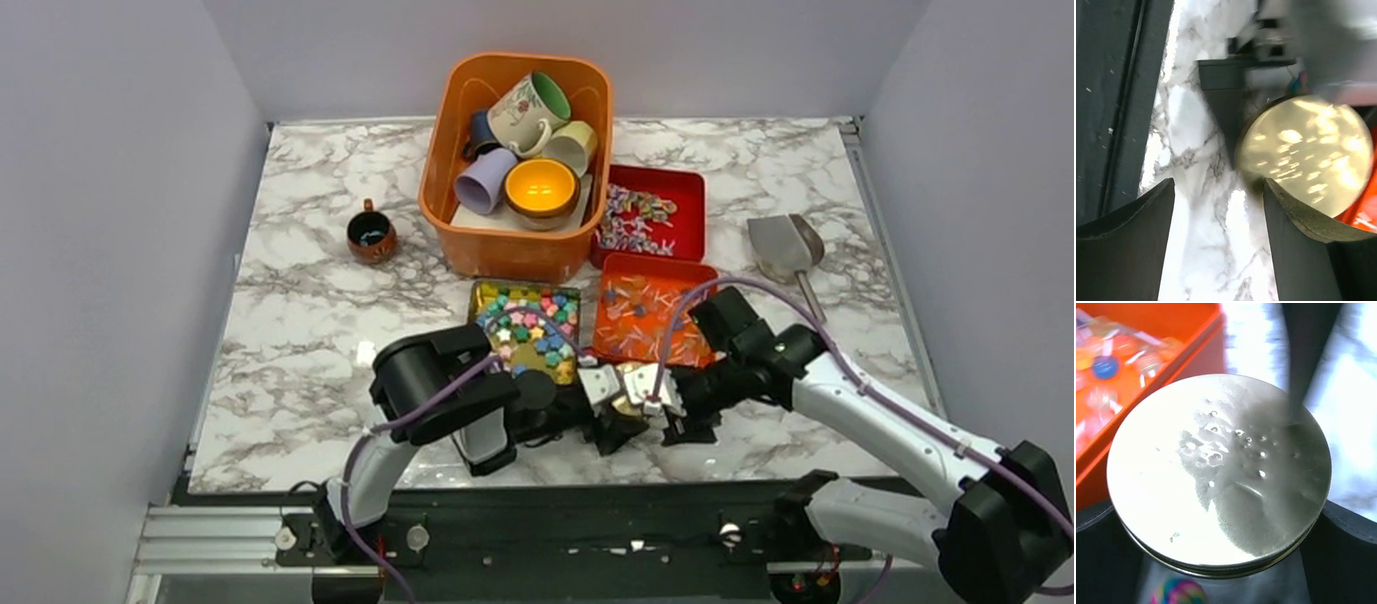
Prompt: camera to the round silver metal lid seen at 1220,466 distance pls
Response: That's 9 centimetres.

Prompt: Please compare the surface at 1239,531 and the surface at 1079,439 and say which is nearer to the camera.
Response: The closer one is the surface at 1239,531.

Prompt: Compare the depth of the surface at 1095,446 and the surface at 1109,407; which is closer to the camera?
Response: It looks like the surface at 1095,446 is nearer.

